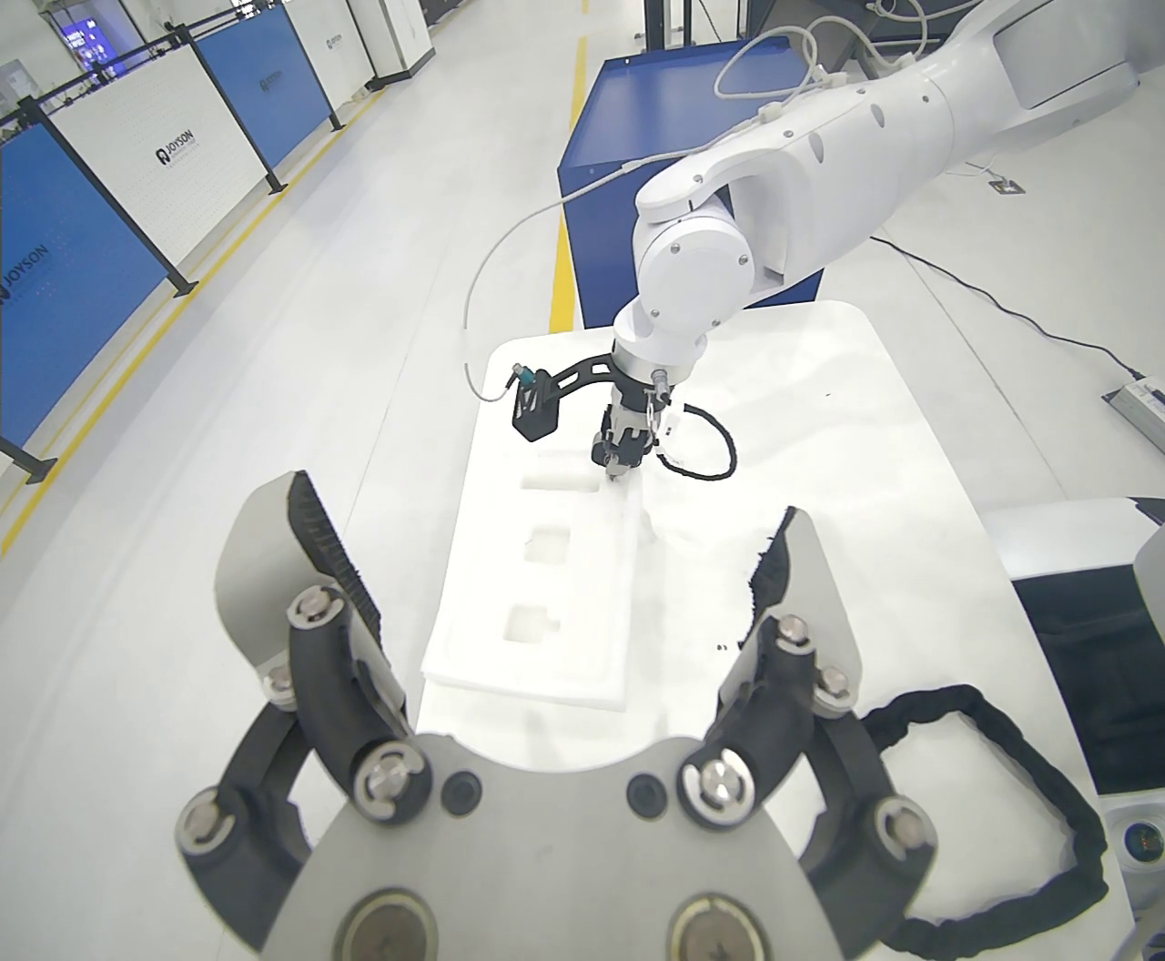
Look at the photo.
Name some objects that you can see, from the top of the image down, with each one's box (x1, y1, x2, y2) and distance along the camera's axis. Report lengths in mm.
- white partition panel: [284, 0, 374, 108]; 3909 mm
- blue partition panel: [197, 6, 329, 167]; 3199 mm
- white partition panel: [52, 47, 265, 263]; 2562 mm
- white foam tray: [421, 387, 642, 710]; 457 mm

